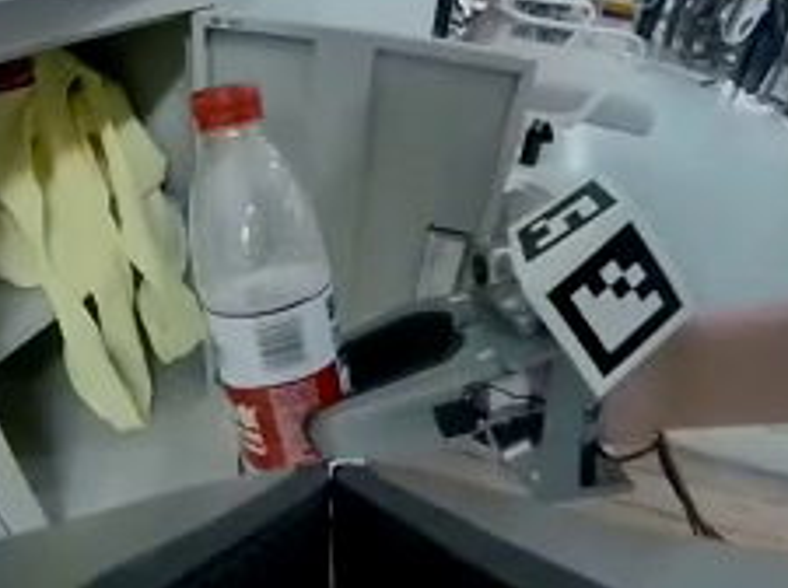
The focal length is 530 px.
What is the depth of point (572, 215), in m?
0.245
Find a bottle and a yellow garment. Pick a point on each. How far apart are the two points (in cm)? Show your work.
Bottle: at (257, 236), depth ≈ 23.4 cm
Yellow garment: at (68, 169), depth ≈ 41.7 cm
Offset across the image ≈ 19.2 cm
Depth offset = 41.7 - 23.4 = 18.3 cm
Distance = sqrt(offset across the image^2 + depth offset^2) = sqrt(19.2^2 + 18.3^2) = 26.5 cm
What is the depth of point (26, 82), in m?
0.405
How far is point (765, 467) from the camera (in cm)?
85.6
